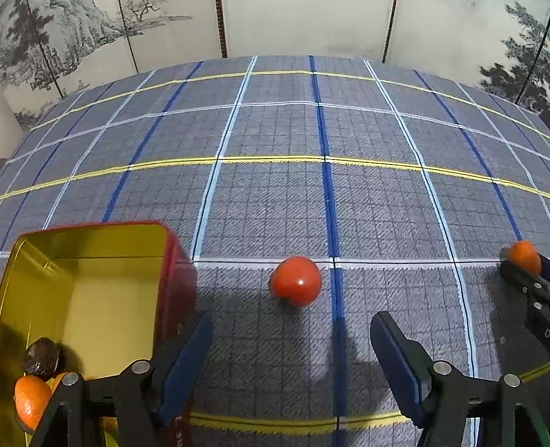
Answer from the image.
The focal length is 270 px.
| depth gap pixel [454, 75] vs pixel [255, 99] (mm) | 281 |
| depth gap pixel [145, 162] vs pixel [189, 444] (mm) | 148 |
| depth gap pixel [447, 93] vs pixel [145, 333] (mm) | 207 |
